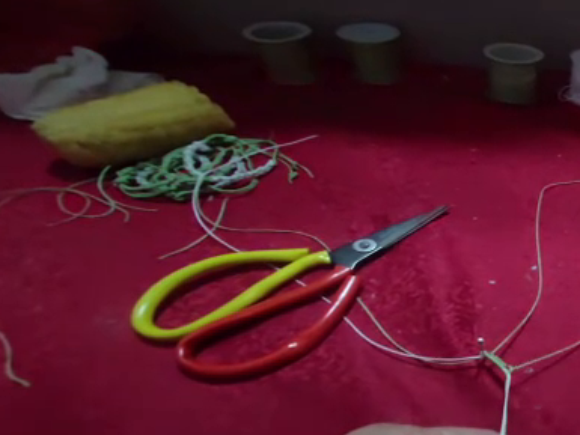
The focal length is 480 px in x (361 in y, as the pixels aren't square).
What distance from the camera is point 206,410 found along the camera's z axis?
23.4 centimetres

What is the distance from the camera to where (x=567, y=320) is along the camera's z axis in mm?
209

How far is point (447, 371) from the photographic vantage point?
0.692 feet

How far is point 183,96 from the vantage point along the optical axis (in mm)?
387

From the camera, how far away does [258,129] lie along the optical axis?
41.6 centimetres

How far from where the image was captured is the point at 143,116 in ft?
1.268

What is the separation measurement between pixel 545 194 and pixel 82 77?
34.8 centimetres

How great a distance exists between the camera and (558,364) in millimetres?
191

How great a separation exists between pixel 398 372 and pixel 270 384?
0.175ft

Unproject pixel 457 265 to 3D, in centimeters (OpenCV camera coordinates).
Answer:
(7.9, 3.2, 25.9)

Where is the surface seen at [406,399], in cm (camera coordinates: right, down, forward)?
(4.1, 10.3, 20.6)

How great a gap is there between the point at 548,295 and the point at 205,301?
0.171 metres

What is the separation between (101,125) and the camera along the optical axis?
38.5cm

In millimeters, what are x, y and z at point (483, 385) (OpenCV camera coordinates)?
(73, 97, 196)

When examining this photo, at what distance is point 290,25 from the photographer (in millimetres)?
461
